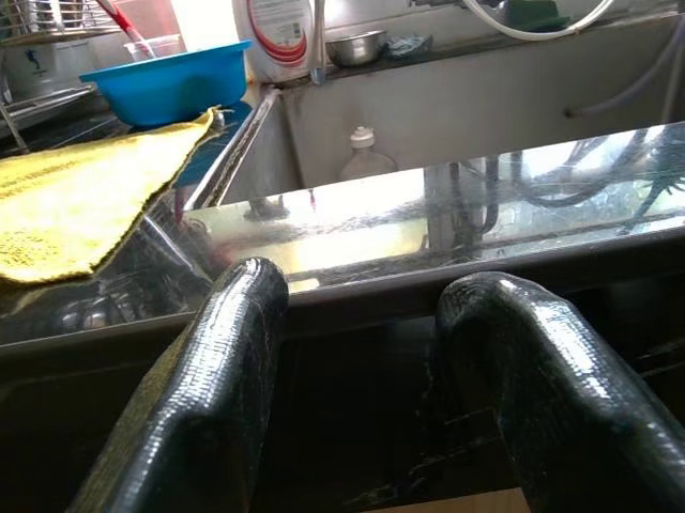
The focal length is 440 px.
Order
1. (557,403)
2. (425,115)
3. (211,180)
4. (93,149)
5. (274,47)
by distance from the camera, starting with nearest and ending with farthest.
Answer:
(557,403) → (211,180) → (93,149) → (274,47) → (425,115)

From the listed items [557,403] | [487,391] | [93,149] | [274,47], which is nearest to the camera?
[557,403]

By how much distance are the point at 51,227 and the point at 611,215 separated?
0.715 ft

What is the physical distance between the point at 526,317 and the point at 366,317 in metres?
0.051

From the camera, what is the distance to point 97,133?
45.4cm

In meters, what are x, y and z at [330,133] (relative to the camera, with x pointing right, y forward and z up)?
(-0.025, 0.596, 0.176)

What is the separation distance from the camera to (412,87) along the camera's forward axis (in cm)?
57.5

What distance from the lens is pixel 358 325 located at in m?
0.115

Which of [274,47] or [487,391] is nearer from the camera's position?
[487,391]

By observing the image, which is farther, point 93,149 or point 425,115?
point 425,115

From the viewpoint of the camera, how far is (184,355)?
2.41 inches

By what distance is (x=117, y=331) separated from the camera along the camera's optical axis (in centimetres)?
11.6

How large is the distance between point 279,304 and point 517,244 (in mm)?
65

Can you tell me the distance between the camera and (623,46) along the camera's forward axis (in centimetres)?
56.4

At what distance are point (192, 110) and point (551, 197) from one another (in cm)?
36.7

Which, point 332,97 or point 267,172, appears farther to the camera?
point 332,97

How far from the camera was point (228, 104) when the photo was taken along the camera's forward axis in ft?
1.426

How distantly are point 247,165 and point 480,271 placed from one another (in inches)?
9.11

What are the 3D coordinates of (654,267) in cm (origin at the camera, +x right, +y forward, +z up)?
(8.1, 11.3, -0.2)

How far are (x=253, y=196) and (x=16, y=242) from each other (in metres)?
0.144

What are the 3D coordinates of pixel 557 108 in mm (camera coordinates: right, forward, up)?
(295, 599, 212)

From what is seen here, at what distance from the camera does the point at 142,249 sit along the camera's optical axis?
0.163 meters

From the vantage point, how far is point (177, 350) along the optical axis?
6.4cm
